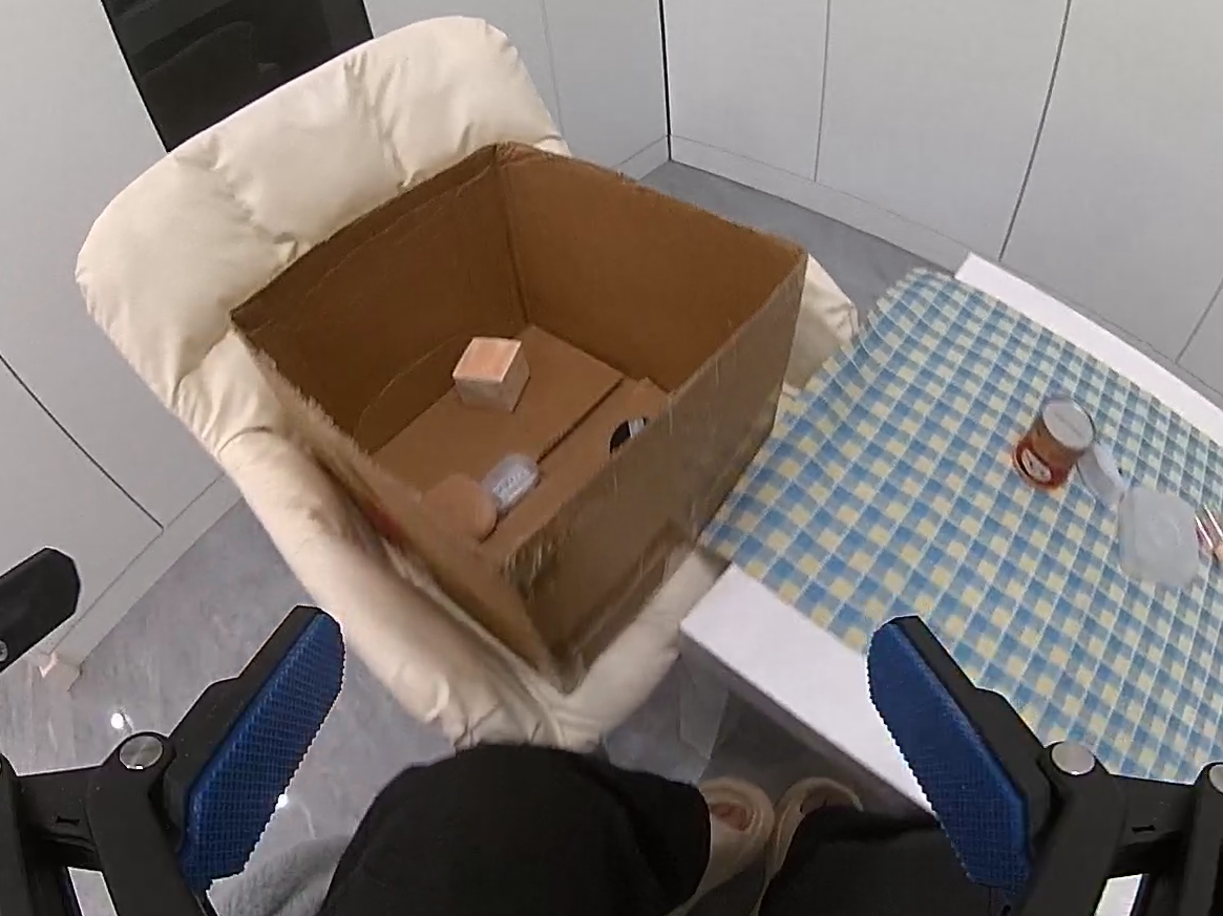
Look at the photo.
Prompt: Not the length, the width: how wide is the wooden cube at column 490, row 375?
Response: A grasp on the wooden cube at column 490, row 375 requires a jaw opening of about 7 centimeters.

